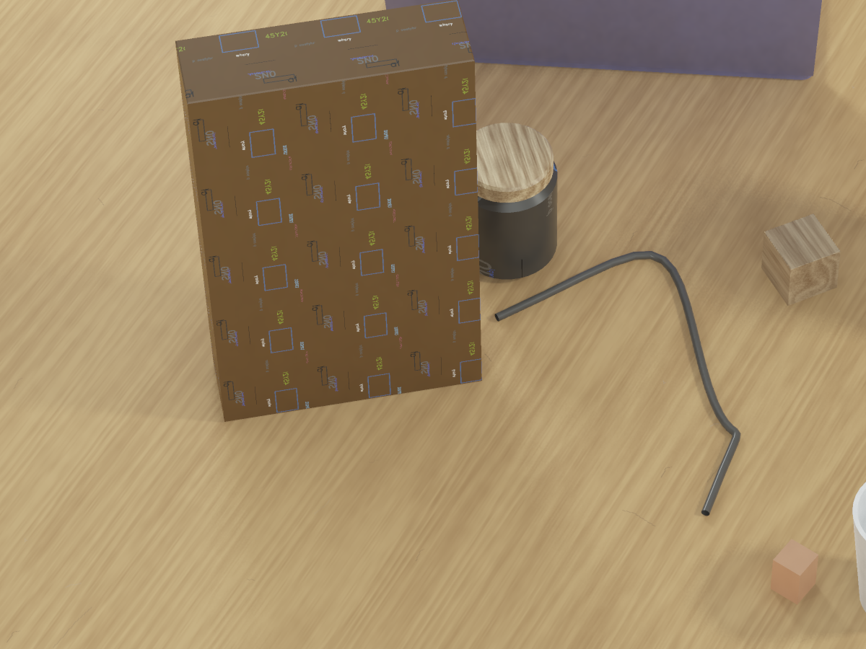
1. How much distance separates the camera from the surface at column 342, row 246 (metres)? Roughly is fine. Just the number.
2.2
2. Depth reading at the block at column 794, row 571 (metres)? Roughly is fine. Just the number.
2.2
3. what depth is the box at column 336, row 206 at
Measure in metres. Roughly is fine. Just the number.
2.1
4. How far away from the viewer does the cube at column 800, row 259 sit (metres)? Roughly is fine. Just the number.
2.3
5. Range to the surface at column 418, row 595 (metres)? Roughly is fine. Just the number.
2.2
